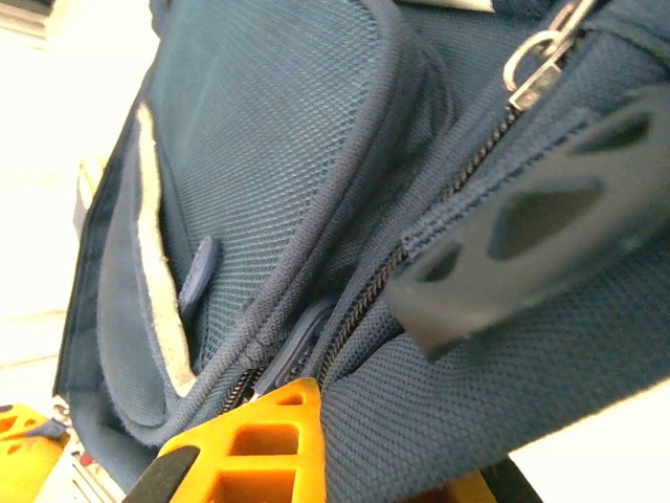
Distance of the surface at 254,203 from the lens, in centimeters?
Maybe 11.0 cm.
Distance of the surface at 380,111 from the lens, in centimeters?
Maybe 9.1 cm.
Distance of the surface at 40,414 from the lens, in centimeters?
Maybe 22.0 cm.
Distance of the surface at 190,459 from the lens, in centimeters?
Maybe 6.0 cm.
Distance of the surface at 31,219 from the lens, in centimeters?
Maybe 66.8 cm.
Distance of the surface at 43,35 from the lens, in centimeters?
Maybe 66.1 cm.
